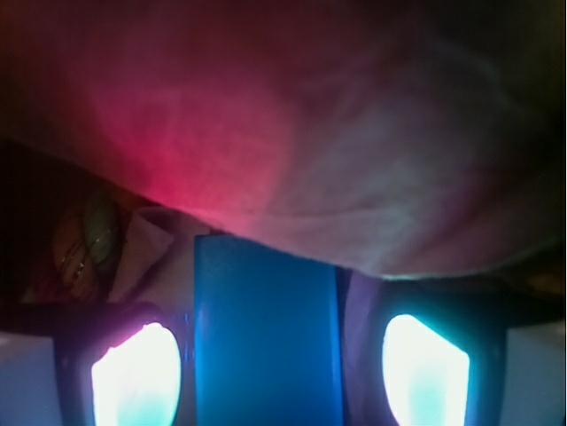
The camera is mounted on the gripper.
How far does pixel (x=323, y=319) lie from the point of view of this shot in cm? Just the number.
6.9
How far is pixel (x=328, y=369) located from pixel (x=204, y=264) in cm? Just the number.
3.9
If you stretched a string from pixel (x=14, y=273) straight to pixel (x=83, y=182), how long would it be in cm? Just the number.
3.2
